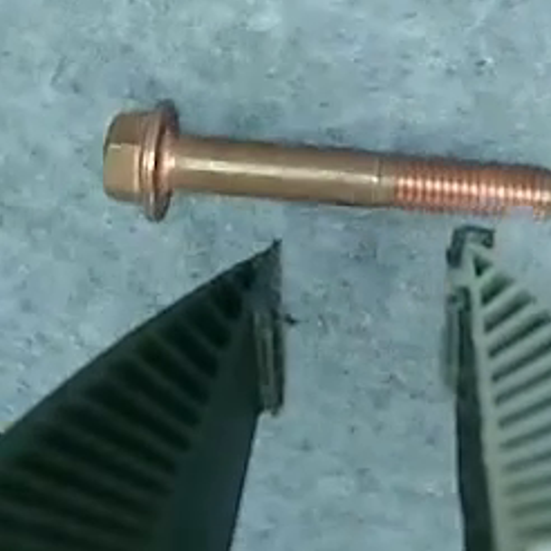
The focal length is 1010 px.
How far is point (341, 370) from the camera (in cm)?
20.7
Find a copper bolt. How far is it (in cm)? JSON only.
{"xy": [151, 162], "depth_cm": 17.3}
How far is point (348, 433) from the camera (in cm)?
22.0
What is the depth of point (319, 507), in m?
0.238
